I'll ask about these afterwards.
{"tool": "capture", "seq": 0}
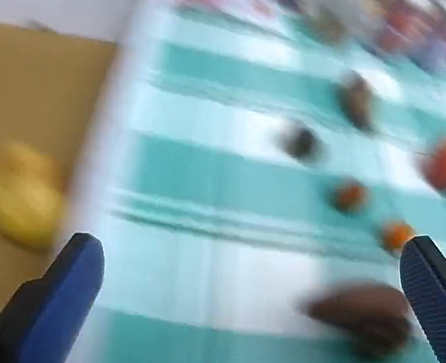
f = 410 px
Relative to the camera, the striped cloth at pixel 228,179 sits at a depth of 374 millimetres.
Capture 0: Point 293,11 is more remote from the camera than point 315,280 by 344 millimetres.
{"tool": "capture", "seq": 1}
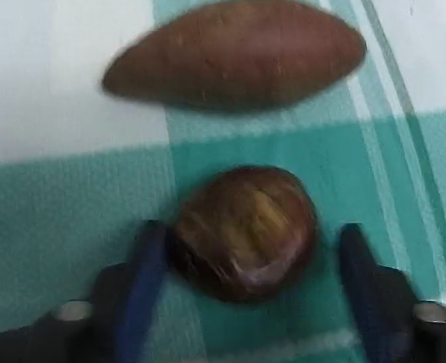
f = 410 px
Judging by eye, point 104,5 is 148 millimetres from the camera.
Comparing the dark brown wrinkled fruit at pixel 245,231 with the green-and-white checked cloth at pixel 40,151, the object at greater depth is the green-and-white checked cloth.
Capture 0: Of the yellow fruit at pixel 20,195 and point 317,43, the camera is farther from point 317,43.
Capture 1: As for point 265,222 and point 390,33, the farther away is point 390,33.
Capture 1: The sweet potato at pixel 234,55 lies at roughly 117 millimetres from the camera.
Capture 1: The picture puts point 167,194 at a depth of 134 millimetres.
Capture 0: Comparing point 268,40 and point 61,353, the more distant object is point 268,40.
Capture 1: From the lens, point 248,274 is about 111 millimetres away.
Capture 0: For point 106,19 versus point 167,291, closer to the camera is point 167,291.
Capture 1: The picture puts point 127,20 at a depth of 148 millimetres.
